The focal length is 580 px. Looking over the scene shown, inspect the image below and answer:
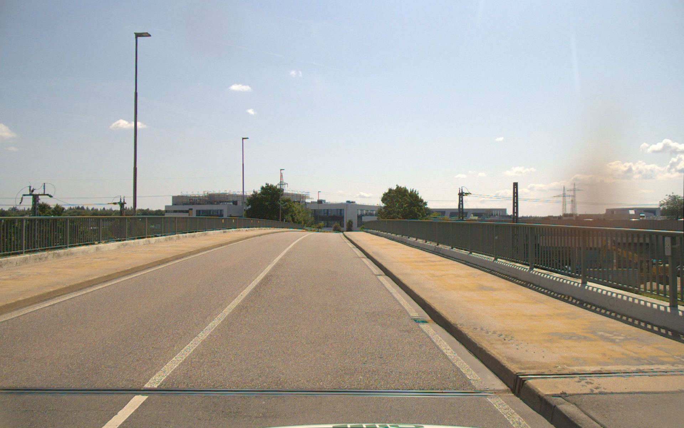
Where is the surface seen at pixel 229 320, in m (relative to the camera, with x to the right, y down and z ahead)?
(-1.67, 1.48, 8.17)

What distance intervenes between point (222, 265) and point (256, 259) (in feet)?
8.86

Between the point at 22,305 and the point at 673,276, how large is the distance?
942 cm

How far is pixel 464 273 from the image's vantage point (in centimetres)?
1348

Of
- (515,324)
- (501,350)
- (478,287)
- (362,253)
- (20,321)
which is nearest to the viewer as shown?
(501,350)

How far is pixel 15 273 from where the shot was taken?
12198 millimetres

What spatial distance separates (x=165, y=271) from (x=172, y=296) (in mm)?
4521

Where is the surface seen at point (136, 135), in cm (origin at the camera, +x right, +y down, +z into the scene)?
(-876, -296, 2392)

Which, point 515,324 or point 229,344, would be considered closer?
point 229,344

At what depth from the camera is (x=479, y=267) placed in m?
14.6

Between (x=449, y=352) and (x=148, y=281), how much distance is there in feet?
26.7

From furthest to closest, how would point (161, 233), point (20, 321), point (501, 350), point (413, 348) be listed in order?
point (161, 233) > point (20, 321) > point (413, 348) > point (501, 350)

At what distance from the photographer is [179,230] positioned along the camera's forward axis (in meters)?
30.1

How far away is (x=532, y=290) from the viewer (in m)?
10.5

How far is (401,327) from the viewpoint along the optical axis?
25.8 ft

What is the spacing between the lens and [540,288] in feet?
35.2

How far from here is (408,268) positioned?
585 inches

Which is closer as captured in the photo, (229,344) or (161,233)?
(229,344)

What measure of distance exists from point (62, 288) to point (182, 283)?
243 cm

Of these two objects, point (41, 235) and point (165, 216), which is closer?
point (41, 235)

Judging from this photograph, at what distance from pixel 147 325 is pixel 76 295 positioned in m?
3.40

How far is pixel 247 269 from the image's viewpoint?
15508 mm

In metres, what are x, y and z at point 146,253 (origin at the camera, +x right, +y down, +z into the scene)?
(-6.51, 1.32, 18.63)
